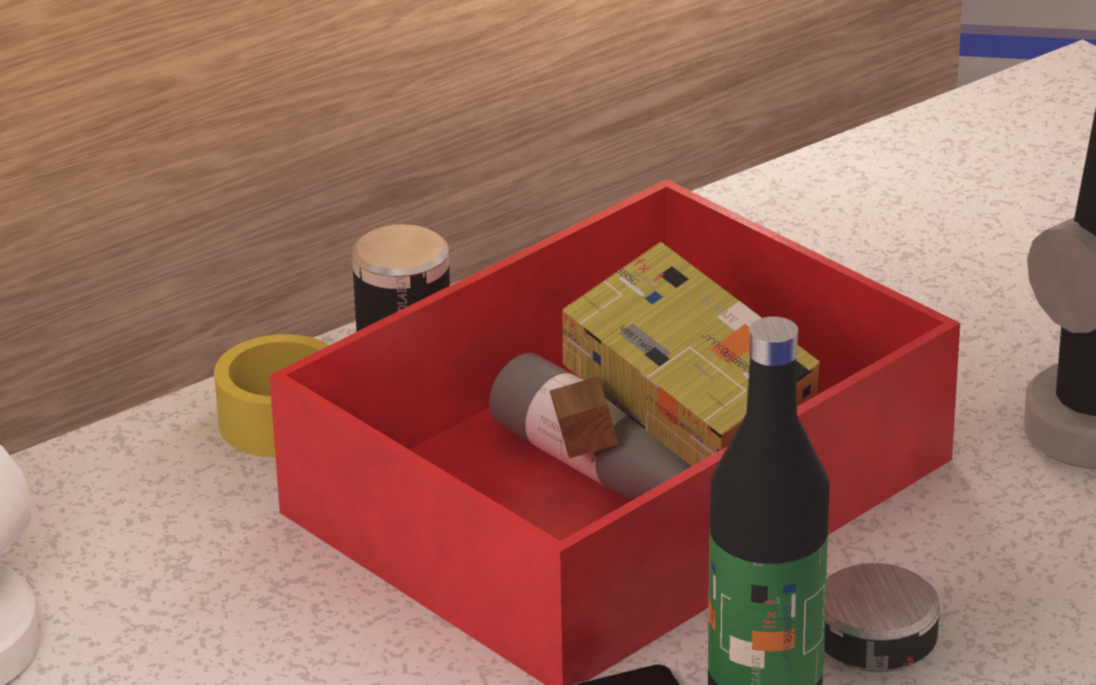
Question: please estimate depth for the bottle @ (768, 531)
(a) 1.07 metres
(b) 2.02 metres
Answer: b

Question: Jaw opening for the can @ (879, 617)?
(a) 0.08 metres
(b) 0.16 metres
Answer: a

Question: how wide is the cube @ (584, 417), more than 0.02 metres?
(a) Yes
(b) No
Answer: a

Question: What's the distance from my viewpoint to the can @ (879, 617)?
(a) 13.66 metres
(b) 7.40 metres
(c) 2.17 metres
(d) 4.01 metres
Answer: c

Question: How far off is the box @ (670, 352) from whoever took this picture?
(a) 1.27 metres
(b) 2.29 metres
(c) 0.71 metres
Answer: b

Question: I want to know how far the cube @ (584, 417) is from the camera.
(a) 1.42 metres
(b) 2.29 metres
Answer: b

